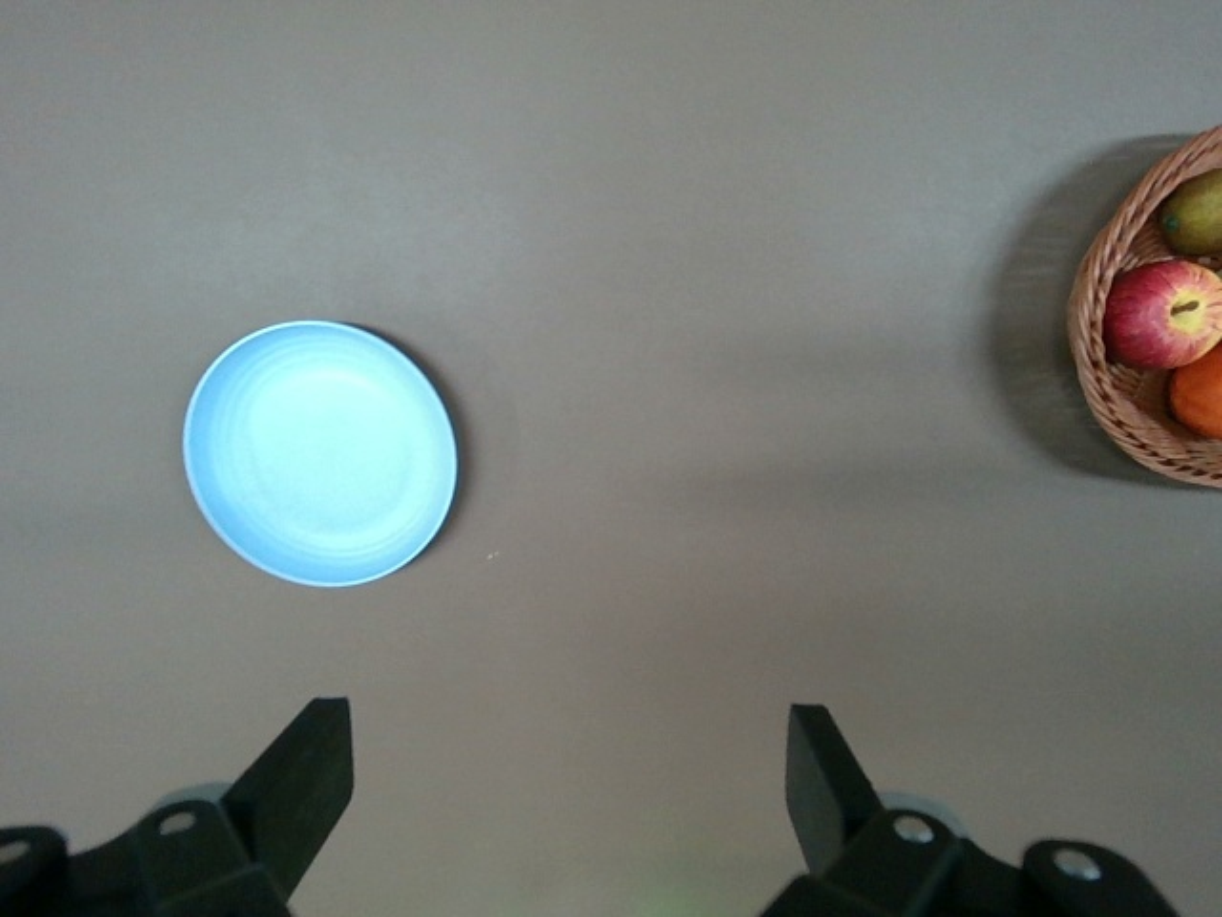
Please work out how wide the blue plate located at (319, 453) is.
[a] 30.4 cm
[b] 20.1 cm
b
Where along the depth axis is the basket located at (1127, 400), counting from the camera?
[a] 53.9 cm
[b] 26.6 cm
a
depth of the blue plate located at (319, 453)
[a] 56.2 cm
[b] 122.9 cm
a
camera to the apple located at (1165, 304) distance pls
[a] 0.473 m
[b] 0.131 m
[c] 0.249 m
a
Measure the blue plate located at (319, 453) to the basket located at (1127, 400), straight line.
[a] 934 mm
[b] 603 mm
b
